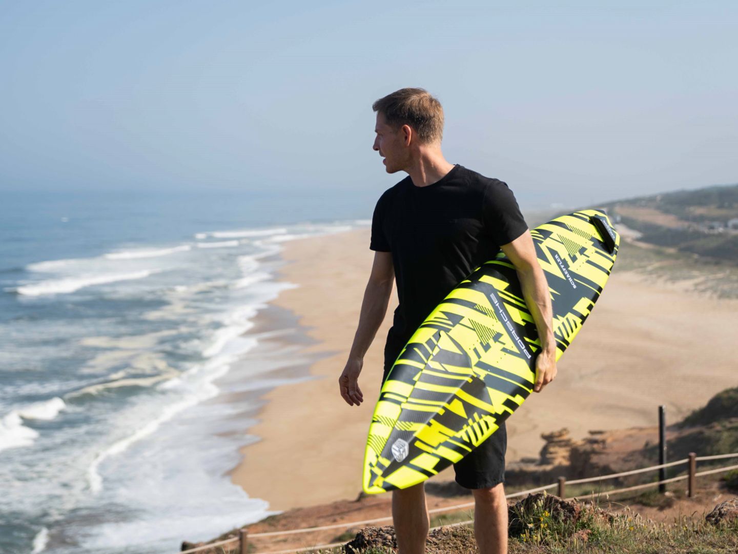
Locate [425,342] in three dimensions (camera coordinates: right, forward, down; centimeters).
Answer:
(19, 243, 22)

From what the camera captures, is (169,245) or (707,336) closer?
(707,336)

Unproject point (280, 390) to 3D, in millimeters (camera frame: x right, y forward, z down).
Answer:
(-1857, 15164, 2387)

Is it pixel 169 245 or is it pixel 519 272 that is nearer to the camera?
pixel 519 272

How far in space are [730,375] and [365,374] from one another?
837cm

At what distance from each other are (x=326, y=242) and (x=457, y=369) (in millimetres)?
47487

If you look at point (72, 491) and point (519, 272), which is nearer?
point (519, 272)

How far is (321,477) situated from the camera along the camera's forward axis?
1096cm

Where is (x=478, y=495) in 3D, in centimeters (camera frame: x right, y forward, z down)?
(36, 234, 72)

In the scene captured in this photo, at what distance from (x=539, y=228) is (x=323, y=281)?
92.3ft

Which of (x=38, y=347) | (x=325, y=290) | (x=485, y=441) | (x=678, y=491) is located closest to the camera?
(x=485, y=441)

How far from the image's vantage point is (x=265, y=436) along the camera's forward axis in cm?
1249

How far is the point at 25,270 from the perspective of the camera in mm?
36070

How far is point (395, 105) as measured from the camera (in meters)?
2.27

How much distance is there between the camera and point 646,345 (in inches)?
744

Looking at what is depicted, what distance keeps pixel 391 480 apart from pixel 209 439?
34.6 ft

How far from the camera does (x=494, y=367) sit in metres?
2.47

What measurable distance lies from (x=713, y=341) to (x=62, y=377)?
655 inches

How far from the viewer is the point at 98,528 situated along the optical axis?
9.21 metres

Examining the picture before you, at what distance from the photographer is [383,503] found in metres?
9.06

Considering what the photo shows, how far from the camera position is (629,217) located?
220 feet

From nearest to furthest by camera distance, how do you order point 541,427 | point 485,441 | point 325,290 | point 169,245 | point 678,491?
point 485,441 < point 678,491 < point 541,427 < point 325,290 < point 169,245

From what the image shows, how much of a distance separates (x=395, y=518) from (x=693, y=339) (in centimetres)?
1934
